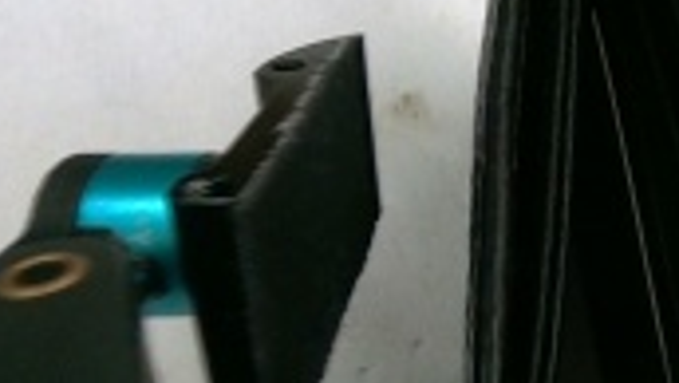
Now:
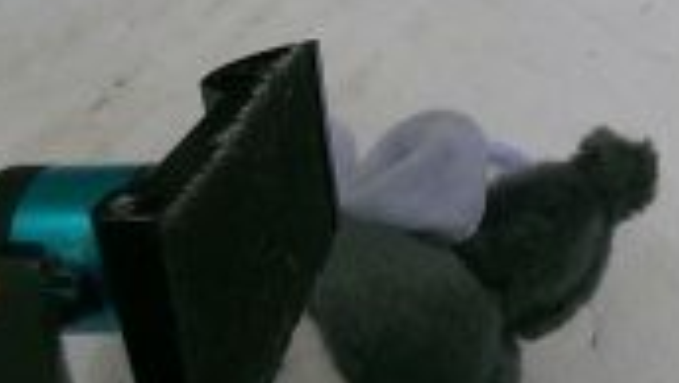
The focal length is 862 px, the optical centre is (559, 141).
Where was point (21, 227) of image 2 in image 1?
on the gripper
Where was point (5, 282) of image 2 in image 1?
on the gripper
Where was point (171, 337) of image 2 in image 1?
on the gripper
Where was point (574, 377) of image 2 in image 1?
out of view
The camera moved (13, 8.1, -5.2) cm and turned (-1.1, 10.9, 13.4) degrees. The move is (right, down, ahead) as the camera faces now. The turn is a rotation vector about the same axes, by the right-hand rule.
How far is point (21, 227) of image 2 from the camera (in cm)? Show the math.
Same point in image 1: it moves with the camera, so can't triangulate
Depth by eye: about 8.0 cm
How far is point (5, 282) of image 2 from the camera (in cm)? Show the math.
Same point in image 1: it moves with the camera, so can't triangulate
Depth by eye: about 6.8 cm
